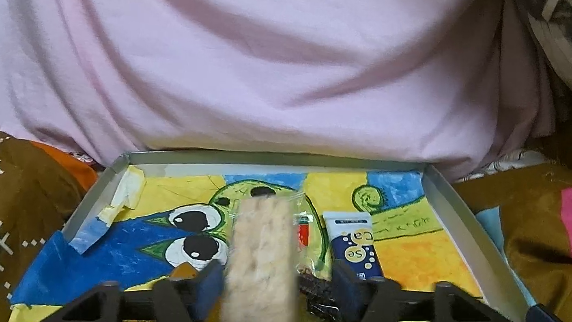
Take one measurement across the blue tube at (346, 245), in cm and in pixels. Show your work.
Physical size ≈ 3.5 cm
Edges: (331, 249), (373, 239)
Apparent size = √((373 − 331)² + (249 − 239)²) = 43 px
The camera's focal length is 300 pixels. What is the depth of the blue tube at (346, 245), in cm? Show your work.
Distance = focal length × physical size / apparent size = 300 × 3.5 / 43 = 24.4 cm
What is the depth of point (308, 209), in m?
0.287
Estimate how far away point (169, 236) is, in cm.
25.3
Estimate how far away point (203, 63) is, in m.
0.275
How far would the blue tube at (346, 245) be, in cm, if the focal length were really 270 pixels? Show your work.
Distance = focal length × physical size / apparent size = 270 × 3.5 / 43 = 22.0 cm
